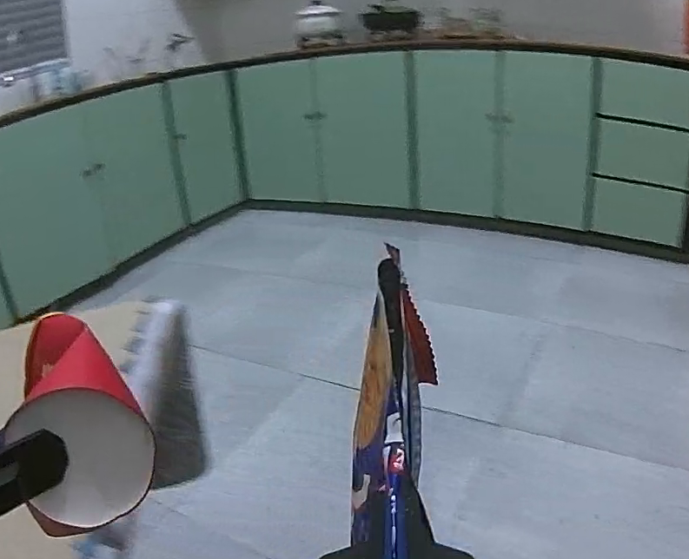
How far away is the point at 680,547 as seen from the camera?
0.707 metres

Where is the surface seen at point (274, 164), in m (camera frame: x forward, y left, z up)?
(2.625, 0.350, 0.581)

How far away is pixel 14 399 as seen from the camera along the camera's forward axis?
0.403m

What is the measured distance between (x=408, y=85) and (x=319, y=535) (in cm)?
180.3

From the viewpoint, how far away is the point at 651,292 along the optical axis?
1.593m

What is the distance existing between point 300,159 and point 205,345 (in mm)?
1268

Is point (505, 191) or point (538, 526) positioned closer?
point (538, 526)

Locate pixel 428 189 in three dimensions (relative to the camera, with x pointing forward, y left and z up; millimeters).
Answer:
(2257, -354, 391)

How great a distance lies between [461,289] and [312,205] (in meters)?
1.124

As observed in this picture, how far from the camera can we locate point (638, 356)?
1262 mm

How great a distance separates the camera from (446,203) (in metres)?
2.246

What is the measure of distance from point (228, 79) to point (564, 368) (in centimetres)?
213.3

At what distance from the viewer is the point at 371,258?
6.593 feet

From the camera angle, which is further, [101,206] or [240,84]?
[240,84]

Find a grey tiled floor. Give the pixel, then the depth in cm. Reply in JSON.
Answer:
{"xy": [652, 402], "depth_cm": 108.2}

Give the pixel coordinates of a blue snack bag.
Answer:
[386,402]

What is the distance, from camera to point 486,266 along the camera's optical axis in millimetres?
1859

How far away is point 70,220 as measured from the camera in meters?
1.879
